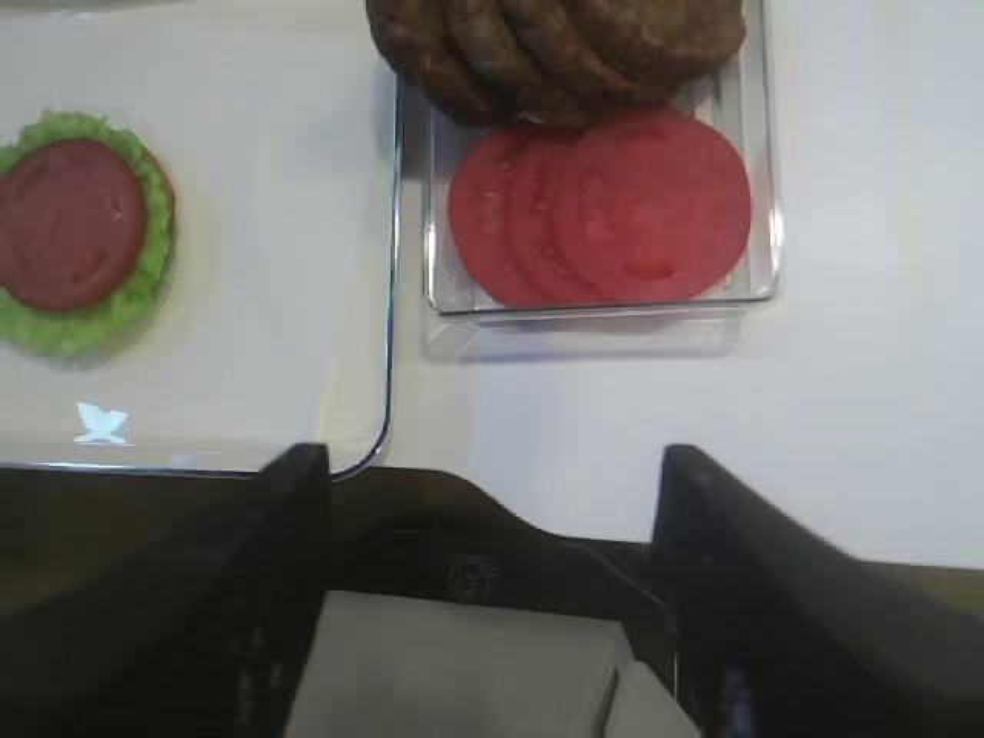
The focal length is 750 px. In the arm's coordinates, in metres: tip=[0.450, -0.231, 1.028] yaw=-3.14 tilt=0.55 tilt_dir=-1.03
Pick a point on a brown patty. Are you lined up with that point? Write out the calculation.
Brown patty: pixel (411, 37)
Going straight down, the gripper lands at: (634, 448)
Gap right in the image: about -0.073 m
Gap up in the image: about 0.152 m
Image right, in the arm's axes = (cos(yaw), sin(yaw)) = (cos(-3.14), sin(-3.14)) = (-1.000, -0.002)
Image up, in the arm's axes = (-sin(yaw), cos(yaw)) = (0.002, -1.000)
Move = gap right * image right + gap up * image up = -0.073 * (-1.000, -0.002) + 0.152 * (0.002, -1.000) = (0.073, -0.152) m
Target = tip + move = (0.450, -0.231) + (0.073, -0.152) = (0.523, -0.383) m
Distance to move = sqrt(0.073^2 + (-0.152)^2) = 0.169 m
Lined up (within 0.02 m)? 0.169 >= 0.02, so no
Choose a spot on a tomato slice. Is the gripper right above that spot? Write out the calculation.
Tomato slice: pixel (651, 203)
Going straight down, the gripper lands at: (634, 448)
Gap right in the image: about 0.009 m
Gap up in the image: about 0.098 m
Image right, in the arm's axes = (cos(yaw), sin(yaw)) = (cos(-3.14), sin(-3.14)) = (-1.000, -0.002)
Image up, in the arm's axes = (-sin(yaw), cos(yaw)) = (0.002, -1.000)
Move = gap right * image right + gap up * image up = 0.009 * (-1.000, -0.002) + 0.098 * (0.002, -1.000) = (-0.009, -0.098) m
Target = tip + move = (0.450, -0.231) + (-0.009, -0.098) = (0.441, -0.329) m
Distance to move = sqrt((-0.009)^2 + (-0.098)^2) = 0.098 m
Lined up (within 0.02 m)? 0.098 >= 0.02, so no
